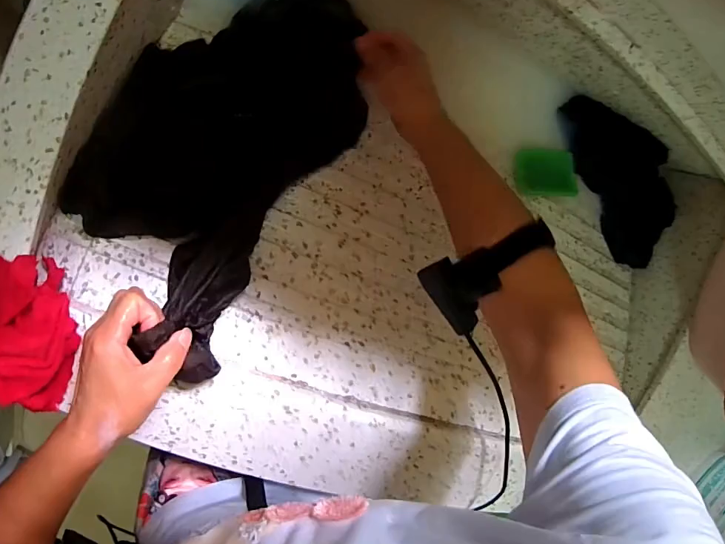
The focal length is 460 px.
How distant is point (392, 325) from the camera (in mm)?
470

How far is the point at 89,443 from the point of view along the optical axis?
0.25 meters

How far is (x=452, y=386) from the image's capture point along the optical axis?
48.5 cm

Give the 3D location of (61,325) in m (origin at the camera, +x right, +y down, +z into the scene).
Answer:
(-0.239, 0.048, 0.305)

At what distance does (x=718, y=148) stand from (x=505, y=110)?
12.46 inches

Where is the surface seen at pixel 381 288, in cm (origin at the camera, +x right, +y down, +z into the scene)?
(2.0, 1.7, 47.3)

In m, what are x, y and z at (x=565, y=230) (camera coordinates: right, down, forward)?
(0.313, -0.058, 0.646)

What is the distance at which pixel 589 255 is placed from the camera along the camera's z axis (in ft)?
2.13

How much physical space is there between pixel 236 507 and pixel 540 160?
1.849 ft

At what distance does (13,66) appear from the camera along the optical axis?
0.814 ft

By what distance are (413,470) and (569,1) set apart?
504mm

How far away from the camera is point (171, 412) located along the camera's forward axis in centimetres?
37.2

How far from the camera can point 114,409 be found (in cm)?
26.2

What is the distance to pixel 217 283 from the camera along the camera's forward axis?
376mm

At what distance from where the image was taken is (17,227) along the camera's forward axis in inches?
11.31

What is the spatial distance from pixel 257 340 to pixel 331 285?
9.2cm

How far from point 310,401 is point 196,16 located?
1.426ft

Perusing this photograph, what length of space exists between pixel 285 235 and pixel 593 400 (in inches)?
12.31
